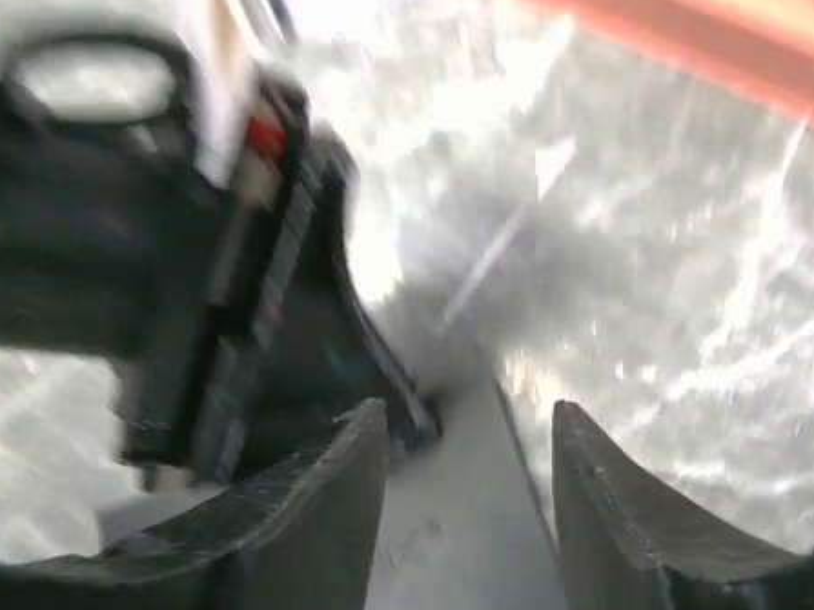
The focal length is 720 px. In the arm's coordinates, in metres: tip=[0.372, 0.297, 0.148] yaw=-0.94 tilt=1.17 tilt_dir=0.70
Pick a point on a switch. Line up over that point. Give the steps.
Switch: pixel (450, 609)
Where the gripper would land: (534, 473)
Gap right in the image ~ -0.029 m
Gap up in the image ~ -0.046 m
Image right, in the arm's axes = (cos(yaw), sin(yaw)) = (cos(-0.94), sin(-0.94)) = (0.590, -0.808)
Image up, in the arm's axes = (-sin(yaw), cos(yaw)) = (0.808, 0.590)
Move = gap right * image right + gap up * image up = -0.029 * (0.590, -0.808) + (-0.046) * (0.808, 0.590) = (-0.054, -0.004) m
Goal = tip + move = (0.372, 0.297) + (-0.054, -0.004) = (0.318, 0.293) m
Length of the move = sqrt((-0.054)**2 + (-0.004)**2) = 0.054 m
Lined up before moving (within 0.02 m)? 0.054 >= 0.02, so no
